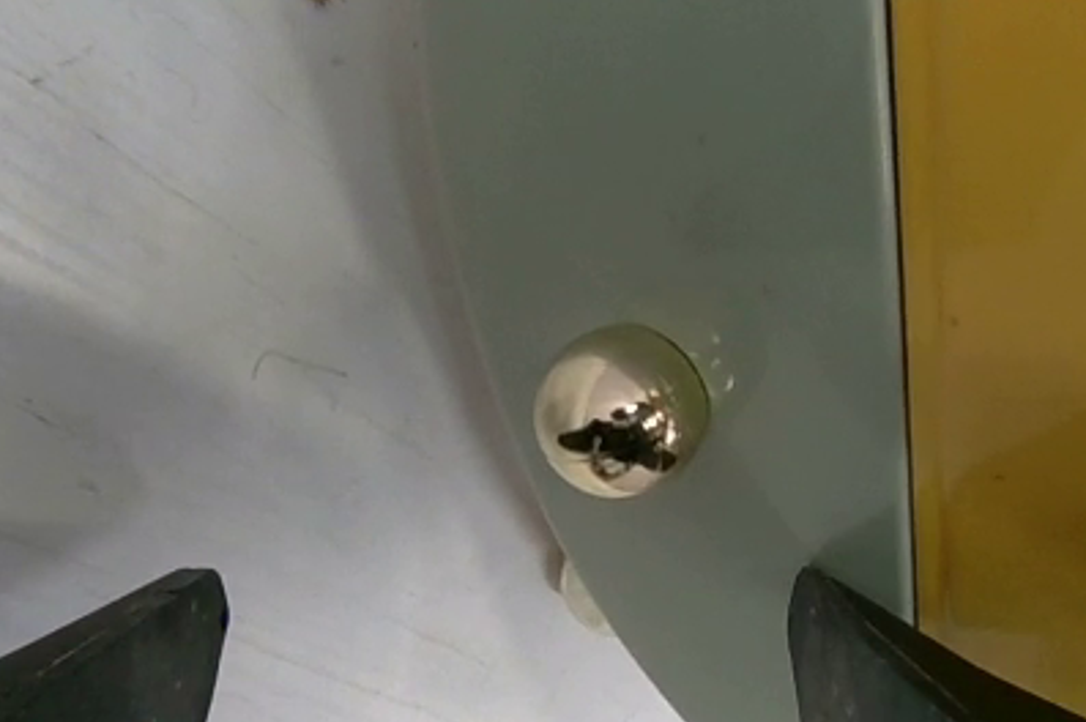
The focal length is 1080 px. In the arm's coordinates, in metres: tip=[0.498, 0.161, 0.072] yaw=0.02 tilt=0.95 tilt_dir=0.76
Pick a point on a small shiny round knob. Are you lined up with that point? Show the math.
Small shiny round knob: at (622, 406)
Spot straight below the gripper: (303, 512)
Error right in the image ≈ 0.005 m
Error up in the image ≈ 0.029 m
Image right, in the arm's axes = (cos(yaw), sin(yaw)) = (cos(0.02), sin(0.02)) = (1.000, 0.020)
Image up, in the arm's axes = (-sin(yaw), cos(yaw)) = (-0.020, 1.000)
Move = error right * image right + error up * image up = 0.005 * (1.000, 0.020) + 0.029 * (-0.020, 1.000) = (0.004, 0.029) m
Target = tip + move = (0.498, 0.161) + (0.004, 0.029) = (0.502, 0.190) m
Distance to move = sqrt(0.004^2 + 0.029^2) = 0.029 m
Lined up (within 0.02 m)? 0.029 >= 0.02, so no
